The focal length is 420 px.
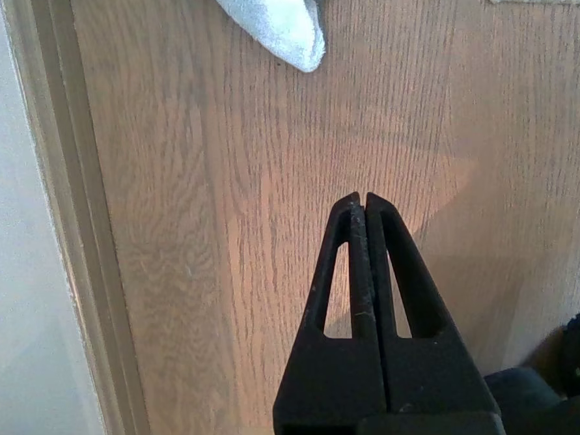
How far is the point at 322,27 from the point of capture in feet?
1.38

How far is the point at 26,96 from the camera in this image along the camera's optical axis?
391 millimetres

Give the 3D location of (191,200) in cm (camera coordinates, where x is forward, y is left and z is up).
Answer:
(49.8, 11.1, 1.8)

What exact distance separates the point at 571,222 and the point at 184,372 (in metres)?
0.53

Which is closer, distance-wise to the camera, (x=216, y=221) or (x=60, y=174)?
(x=60, y=174)

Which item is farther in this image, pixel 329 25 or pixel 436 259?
pixel 436 259

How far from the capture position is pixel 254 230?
0.51m

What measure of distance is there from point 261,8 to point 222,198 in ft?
0.68

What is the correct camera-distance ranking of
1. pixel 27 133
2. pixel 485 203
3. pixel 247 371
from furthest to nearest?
1. pixel 247 371
2. pixel 485 203
3. pixel 27 133

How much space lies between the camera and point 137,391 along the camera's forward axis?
59.6 centimetres

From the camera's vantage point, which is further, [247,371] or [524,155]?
[247,371]

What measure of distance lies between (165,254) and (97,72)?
210 millimetres

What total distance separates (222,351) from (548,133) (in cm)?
47.6

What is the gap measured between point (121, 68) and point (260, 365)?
0.40 meters

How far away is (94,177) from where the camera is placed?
0.48 m

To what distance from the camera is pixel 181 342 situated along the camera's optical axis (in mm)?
575

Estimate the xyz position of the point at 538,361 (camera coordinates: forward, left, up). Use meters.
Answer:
(0.541, -0.334, -0.194)

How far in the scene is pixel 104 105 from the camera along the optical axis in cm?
46.3

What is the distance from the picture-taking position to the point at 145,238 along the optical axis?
1.701 ft

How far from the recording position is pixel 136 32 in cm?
43.4

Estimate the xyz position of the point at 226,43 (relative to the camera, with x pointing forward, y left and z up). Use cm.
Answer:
(43.2, 6.2, 17.0)

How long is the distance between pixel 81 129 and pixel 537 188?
1.609 ft

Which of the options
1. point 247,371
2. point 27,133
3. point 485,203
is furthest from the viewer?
point 247,371
